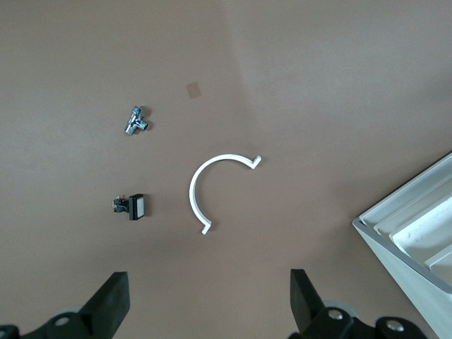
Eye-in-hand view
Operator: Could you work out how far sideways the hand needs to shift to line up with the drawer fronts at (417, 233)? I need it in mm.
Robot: 309 to the right
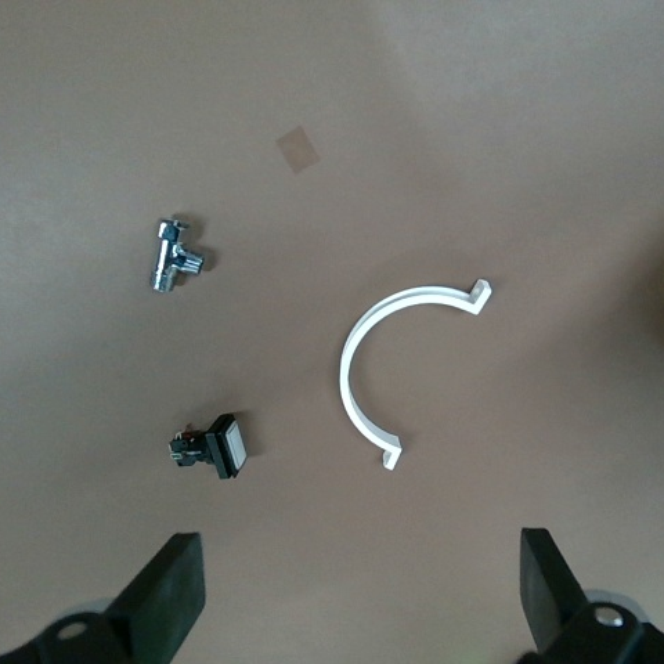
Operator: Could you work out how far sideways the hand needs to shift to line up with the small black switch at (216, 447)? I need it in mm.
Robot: 151 to the left
